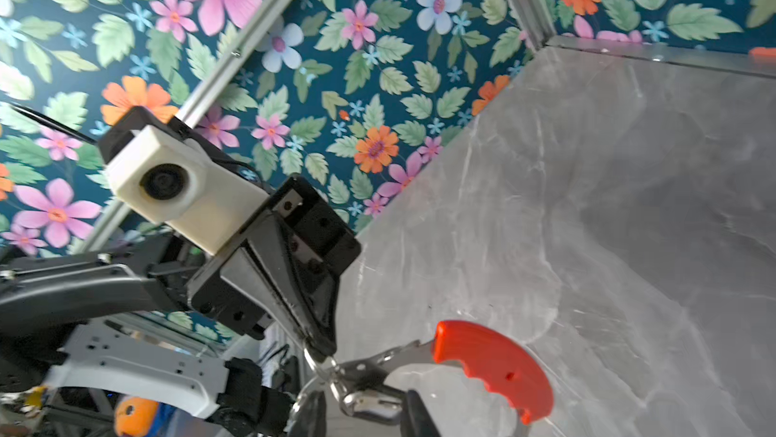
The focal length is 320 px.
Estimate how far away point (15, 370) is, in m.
0.322
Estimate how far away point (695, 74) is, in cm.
38.8
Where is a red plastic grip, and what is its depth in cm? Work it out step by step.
Location: (496, 361)
Endpoints: (484, 382), (513, 341)
Size in the image = √((513 − 484)² + (382 − 341)²) = 50 px
Actual size ≈ 2.3 cm
Distance = focal length × actual size ÷ size in the image = 320 × 2.3 ÷ 50 = 14.7 cm
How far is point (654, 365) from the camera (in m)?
0.281
